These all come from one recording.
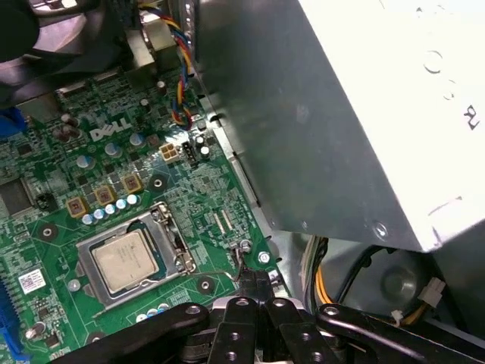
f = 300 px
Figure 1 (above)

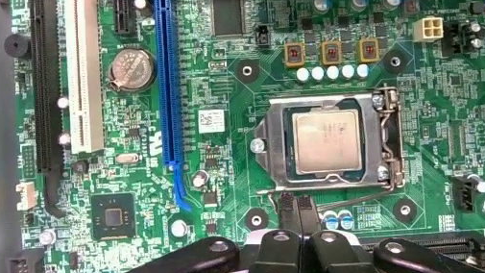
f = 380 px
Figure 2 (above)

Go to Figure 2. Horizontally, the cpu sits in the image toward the right.
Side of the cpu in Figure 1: left.
